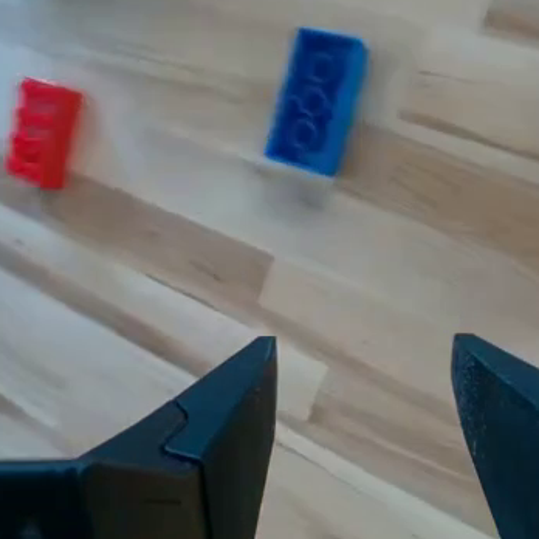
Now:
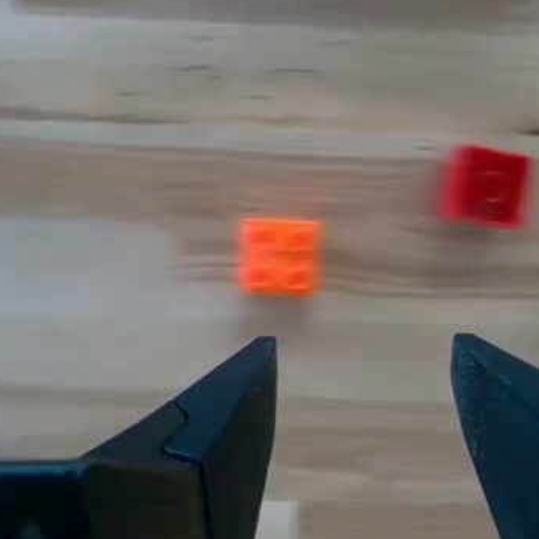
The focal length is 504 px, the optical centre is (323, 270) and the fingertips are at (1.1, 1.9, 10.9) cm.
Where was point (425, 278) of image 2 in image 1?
out of view
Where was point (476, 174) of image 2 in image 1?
out of view
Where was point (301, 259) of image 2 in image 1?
out of view
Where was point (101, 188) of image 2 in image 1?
[494, 216]
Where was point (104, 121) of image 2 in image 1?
[516, 153]
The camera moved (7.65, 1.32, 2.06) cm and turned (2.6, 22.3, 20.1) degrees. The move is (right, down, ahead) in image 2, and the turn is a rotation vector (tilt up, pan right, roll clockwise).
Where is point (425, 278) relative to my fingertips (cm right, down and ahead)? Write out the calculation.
Match in image 1: out of view, so can't triangulate
Estimated depth ≈ 24.0 cm
Right of the camera = (x - centre x) · depth / focal length = (425 - 323) · 24.0 / 504 = 4.9 cm
Down from the camera = (y - centre y) · depth / focal length = (278 - 270) · 24.0 / 504 = 0.4 cm
From the fingertips = (right, down, depth) - fingertips = (4.9, 0.4, 24.0) - (1.1, 1.9, 10.9) = (3.8, -1.5, 13.1) cm
If I closed now, would that point be between the fingertips? no
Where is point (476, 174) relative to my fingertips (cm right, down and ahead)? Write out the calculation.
Match in image 1: out of view, so can't triangulate
Estimated depth ≈ 21.7 cm
Right of the camera = (x - centre x) · depth / focal length = (476 - 323) · 21.7 / 504 = 6.6 cm
Down from the camera = (y - centre y) · depth / focal length = (174 - 270) · 21.7 / 504 = -4.1 cm
From the fingertips = (right, down, depth) - fingertips = (6.6, -4.1, 21.7) - (1.1, 1.9, 10.9) = (5.5, -6.0, 10.8) cm
If I closed now, would that point be between the fingertips? no
